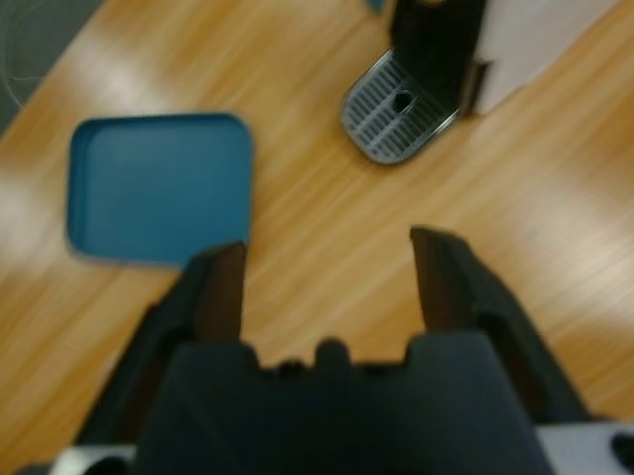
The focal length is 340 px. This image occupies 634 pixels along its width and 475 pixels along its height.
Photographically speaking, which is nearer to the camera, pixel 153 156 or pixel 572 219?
pixel 572 219

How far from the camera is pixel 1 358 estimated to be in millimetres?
458

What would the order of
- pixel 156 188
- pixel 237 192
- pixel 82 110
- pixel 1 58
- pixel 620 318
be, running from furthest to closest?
1. pixel 1 58
2. pixel 82 110
3. pixel 156 188
4. pixel 237 192
5. pixel 620 318

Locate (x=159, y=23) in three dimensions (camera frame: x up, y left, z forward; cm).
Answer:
(24.1, 17.8, 41.3)

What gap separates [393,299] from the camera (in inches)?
12.51

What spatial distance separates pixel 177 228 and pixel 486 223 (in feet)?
1.04

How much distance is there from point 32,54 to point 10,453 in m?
1.73

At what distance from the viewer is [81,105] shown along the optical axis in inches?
17.24

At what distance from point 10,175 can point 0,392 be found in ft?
0.96

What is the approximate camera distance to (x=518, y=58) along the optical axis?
0.23m

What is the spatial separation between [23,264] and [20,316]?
69 mm

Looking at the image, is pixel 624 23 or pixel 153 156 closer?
pixel 624 23

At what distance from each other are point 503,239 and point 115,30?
0.49 m

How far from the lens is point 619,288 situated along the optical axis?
266 millimetres

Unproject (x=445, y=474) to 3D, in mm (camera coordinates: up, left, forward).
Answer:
(-29, -16, 39)

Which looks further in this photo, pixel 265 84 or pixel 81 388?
pixel 81 388

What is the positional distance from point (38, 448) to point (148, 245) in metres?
0.32

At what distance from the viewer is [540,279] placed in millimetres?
283

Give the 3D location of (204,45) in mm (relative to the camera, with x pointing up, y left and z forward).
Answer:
(208, 122, 395)

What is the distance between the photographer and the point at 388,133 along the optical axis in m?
0.31

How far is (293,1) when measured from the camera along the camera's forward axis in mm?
369

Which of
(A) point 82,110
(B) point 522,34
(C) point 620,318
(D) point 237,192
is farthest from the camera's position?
(A) point 82,110

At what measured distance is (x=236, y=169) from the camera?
1.222 ft
